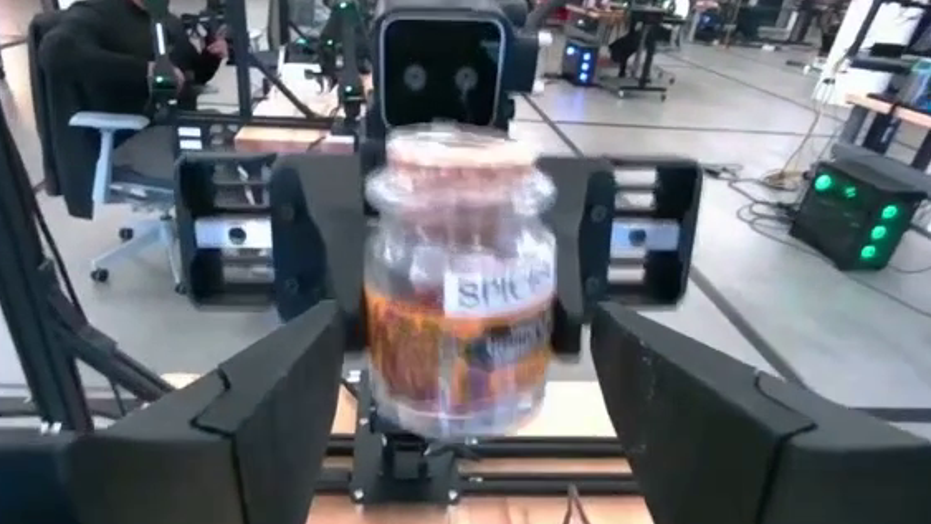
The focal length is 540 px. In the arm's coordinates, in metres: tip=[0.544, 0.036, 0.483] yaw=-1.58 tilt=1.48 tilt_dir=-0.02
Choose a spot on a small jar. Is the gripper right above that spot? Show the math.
Small jar: at (460, 281)
Spot straight below the gripper: (474, 326)
Gap right in the image ≈ -0.005 m
Gap up in the image ≈ -0.005 m (as if seen from straight overhead; perspective puts the point's pixel above the landing spot)
Image right, in the arm's axes = (cos(yaw), sin(yaw)) = (cos(-1.58), sin(-1.58)) = (-0.009, -1.000)
Image up, in the arm's axes = (-sin(yaw), cos(yaw)) = (1.000, -0.009)
Move = gap right × image right + gap up × image up = -0.005 × (-0.009, -1.000) + (-0.005) × (1.000, -0.009) = (-0.005, 0.005) m
New position = tip + move = (0.544, 0.036) + (-0.005, 0.005) = (0.539, 0.041) m
Length of the move = √((-0.005)² + 0.005²) = 0.007 m
Lined up (within 0.02 m)? 0.007 < 0.02, so yes
